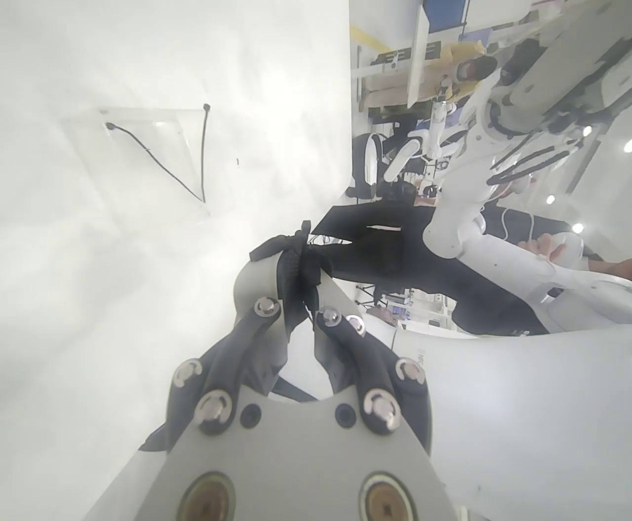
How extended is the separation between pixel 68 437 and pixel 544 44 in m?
0.49

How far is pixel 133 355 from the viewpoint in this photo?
218 mm

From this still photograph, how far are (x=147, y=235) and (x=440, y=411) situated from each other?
1.283ft

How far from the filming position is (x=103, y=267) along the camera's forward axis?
0.19 meters

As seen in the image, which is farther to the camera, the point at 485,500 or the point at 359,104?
the point at 359,104

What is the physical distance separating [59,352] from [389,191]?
3.58 m

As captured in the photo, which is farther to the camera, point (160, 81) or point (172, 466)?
point (160, 81)

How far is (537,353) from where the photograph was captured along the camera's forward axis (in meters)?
0.29

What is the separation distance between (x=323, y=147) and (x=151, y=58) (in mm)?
392

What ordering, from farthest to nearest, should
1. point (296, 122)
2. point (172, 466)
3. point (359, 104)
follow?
point (359, 104)
point (296, 122)
point (172, 466)

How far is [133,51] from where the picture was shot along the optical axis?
18.4 cm

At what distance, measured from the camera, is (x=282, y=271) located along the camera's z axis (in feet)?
0.36

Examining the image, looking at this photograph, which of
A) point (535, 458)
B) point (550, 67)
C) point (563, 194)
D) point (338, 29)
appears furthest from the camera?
point (563, 194)

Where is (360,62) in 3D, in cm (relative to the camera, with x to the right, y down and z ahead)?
(61.0, -212.9, 238.6)

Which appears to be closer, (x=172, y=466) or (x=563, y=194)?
(x=172, y=466)

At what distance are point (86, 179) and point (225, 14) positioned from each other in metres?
0.24

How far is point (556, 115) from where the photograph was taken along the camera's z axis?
183mm

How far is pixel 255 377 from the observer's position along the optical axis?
0.08m

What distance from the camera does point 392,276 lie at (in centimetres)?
79.4

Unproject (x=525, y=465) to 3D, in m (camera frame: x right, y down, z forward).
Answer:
(0.225, 0.210, 0.223)

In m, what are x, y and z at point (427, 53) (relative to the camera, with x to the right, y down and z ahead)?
(1.162, -1.934, 2.073)

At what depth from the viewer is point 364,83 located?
2.56 m

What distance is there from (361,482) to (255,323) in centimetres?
5.5
